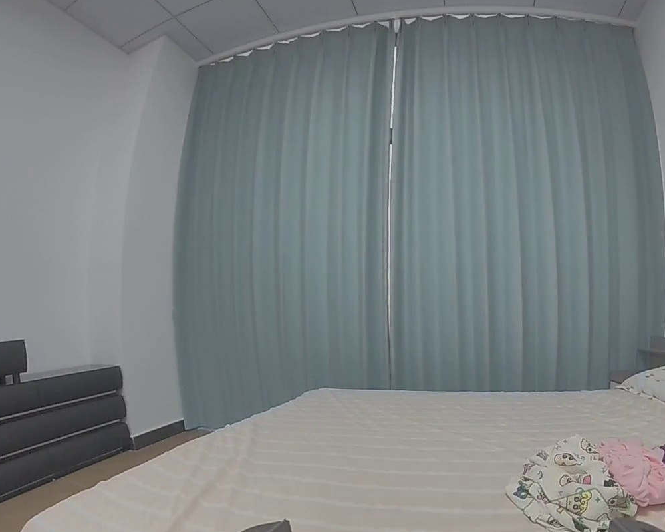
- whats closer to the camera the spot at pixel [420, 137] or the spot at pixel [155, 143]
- The spot at pixel [420, 137]
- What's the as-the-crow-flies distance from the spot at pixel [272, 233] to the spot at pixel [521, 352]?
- 5.6ft
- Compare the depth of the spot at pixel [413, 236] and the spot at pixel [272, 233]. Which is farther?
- The spot at pixel [272, 233]
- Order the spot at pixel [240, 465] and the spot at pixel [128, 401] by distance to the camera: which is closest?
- The spot at pixel [240, 465]
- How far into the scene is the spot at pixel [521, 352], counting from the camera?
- 5.5ft
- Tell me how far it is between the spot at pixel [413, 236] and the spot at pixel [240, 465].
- 5.1ft
